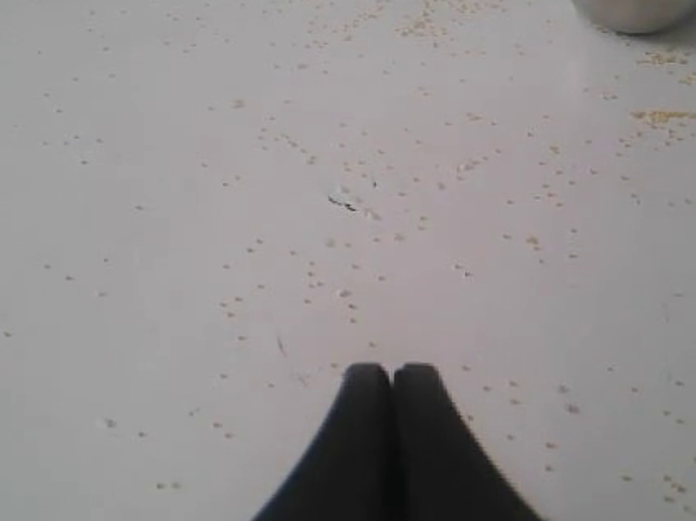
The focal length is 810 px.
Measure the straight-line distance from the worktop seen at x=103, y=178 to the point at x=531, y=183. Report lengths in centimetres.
18.3 centimetres.
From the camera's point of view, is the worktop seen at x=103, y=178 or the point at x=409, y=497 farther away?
The worktop seen at x=103, y=178.
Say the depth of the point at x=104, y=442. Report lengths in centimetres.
27.3 centimetres.
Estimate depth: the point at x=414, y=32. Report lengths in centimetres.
39.7 centimetres.
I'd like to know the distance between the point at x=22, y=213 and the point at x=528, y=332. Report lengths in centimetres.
21.5 centimetres.
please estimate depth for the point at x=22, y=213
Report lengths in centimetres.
34.7 centimetres.
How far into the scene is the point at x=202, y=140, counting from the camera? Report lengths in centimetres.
36.3 centimetres.
